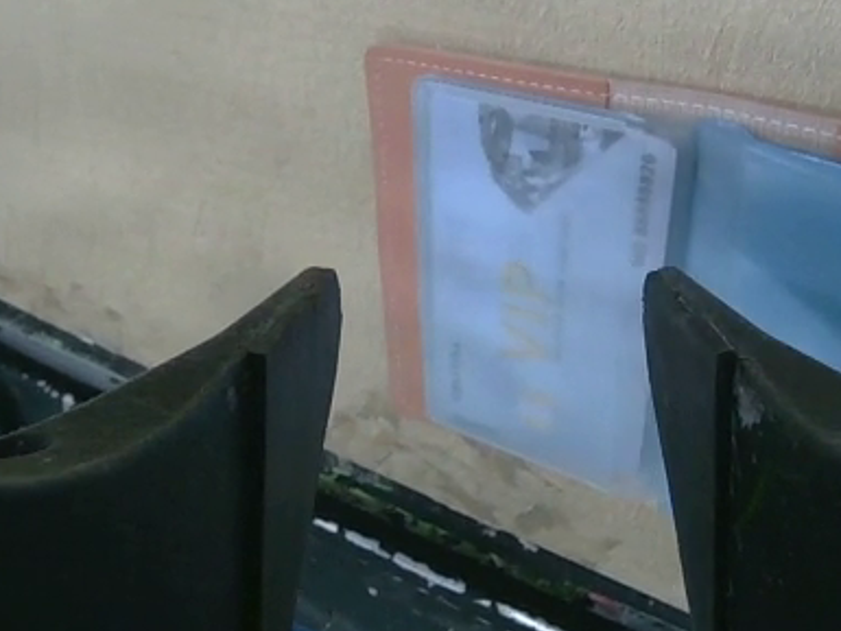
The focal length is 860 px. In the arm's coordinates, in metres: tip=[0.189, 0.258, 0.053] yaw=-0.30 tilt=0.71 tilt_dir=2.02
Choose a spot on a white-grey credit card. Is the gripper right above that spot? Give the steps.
White-grey credit card: pixel (542, 195)
Where the gripper would land: (573, 219)
Error right in the image: about -0.007 m
Error up in the image: about 0.004 m
Image right, in the arm's axes = (cos(yaw), sin(yaw)) = (cos(-0.30), sin(-0.30)) = (0.955, -0.296)
Image up, in the arm's axes = (-sin(yaw), cos(yaw)) = (0.296, 0.955)
Move = error right * image right + error up * image up = -0.007 * (0.955, -0.296) + 0.004 * (0.296, 0.955) = (-0.006, 0.006) m
Goal = tip + move = (0.189, 0.258) + (-0.006, 0.006) = (0.183, 0.264) m
Length of the move = sqrt((-0.006)^2 + 0.006^2) = 0.008 m
Lined up (within 0.02 m)? 0.008 < 0.02, so yes
